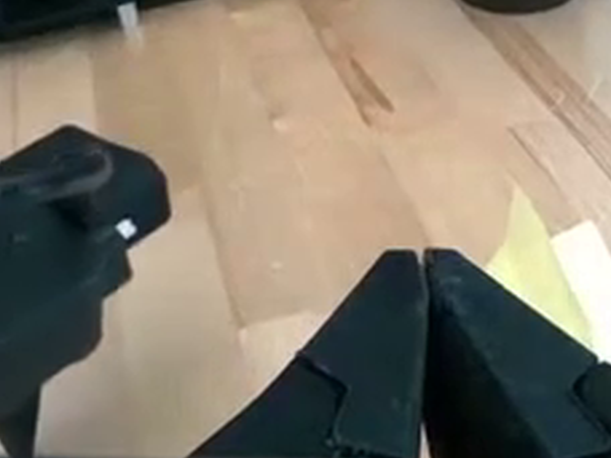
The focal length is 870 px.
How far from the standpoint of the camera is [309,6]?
564 millimetres

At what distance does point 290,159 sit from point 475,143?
0.095 meters

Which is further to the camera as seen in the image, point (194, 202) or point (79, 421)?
point (194, 202)

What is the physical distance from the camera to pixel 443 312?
0.282ft

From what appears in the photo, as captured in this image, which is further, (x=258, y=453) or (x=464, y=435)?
(x=464, y=435)

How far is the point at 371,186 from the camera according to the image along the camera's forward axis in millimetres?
426

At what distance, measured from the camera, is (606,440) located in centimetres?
6.1

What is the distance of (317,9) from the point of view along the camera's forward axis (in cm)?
56.0

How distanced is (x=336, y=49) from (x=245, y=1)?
95mm

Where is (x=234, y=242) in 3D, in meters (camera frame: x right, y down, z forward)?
(-0.033, 0.005, 0.409)

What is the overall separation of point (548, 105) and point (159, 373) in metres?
0.246

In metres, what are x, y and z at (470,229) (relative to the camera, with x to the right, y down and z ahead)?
(0.075, -0.001, 0.395)

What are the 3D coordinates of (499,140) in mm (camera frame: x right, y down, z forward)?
(100, -46, 438)

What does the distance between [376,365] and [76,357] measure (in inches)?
7.42

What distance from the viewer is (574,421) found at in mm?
64

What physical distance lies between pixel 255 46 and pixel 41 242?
32.7 cm

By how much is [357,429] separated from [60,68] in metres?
0.520

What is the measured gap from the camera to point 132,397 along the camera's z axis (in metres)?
0.352

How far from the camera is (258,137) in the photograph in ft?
1.525

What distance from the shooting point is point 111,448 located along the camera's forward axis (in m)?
0.335

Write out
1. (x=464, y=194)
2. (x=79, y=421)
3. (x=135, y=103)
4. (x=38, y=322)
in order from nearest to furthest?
(x=38, y=322), (x=79, y=421), (x=464, y=194), (x=135, y=103)

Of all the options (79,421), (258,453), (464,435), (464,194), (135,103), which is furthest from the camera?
(135,103)
